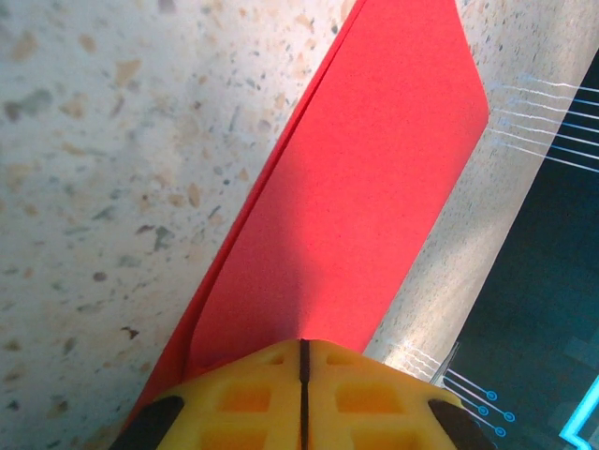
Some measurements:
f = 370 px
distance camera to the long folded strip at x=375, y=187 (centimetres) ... 9.8
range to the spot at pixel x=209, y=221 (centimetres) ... 5.7
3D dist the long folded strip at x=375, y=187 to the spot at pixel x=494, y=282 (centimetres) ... 64.8
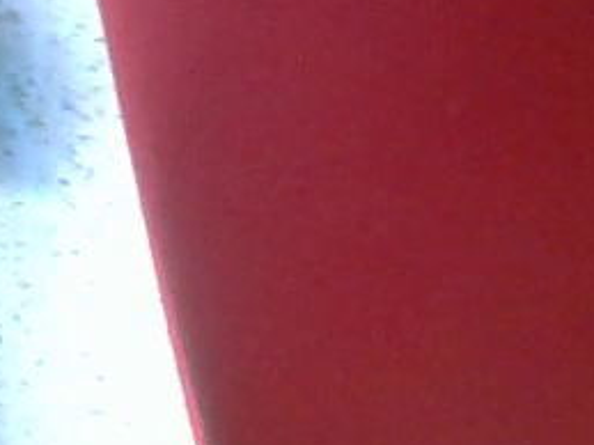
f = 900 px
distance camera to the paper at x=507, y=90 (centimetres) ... 5.5
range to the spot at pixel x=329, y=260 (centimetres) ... 6.7
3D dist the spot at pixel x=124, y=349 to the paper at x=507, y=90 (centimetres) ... 19.2
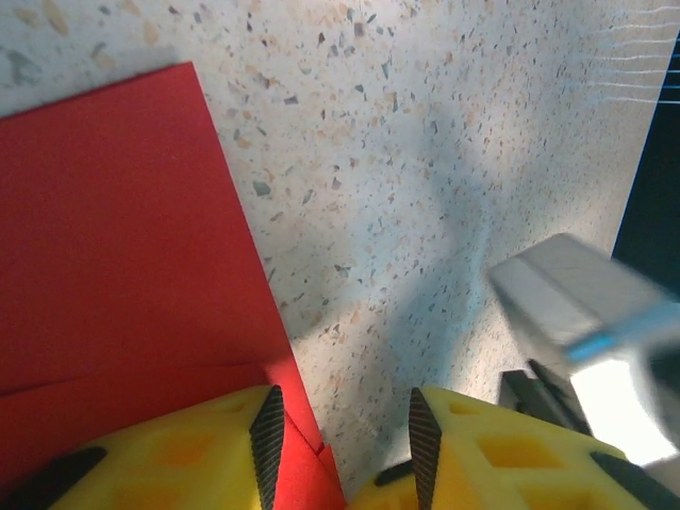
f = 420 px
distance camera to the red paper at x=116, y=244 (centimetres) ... 6.1
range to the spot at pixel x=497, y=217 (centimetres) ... 17.9
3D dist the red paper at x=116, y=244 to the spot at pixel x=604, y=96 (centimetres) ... 31.5
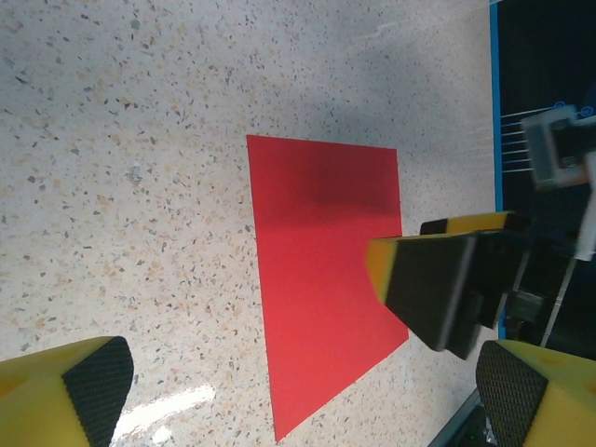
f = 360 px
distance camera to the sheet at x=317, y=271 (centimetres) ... 26.7
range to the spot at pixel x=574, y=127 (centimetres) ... 17.5
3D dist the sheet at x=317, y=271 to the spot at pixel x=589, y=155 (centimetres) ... 17.1
